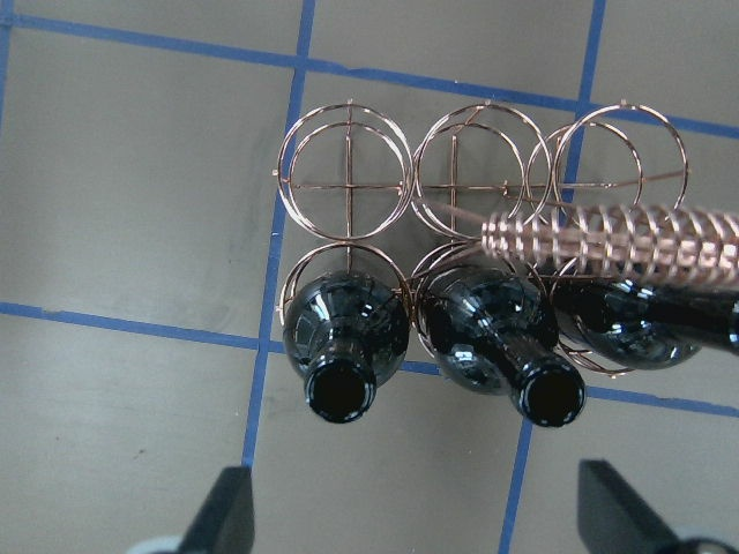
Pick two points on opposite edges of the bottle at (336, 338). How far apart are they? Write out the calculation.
True size ~ 6.8 cm
Endpoints: (290, 305), (389, 377)
Apparent size = sqrt((389 - 290)**2 + (377 - 305)**2) = 122 px
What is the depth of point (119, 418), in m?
0.463
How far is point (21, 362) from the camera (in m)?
0.457
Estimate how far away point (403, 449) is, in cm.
46.8
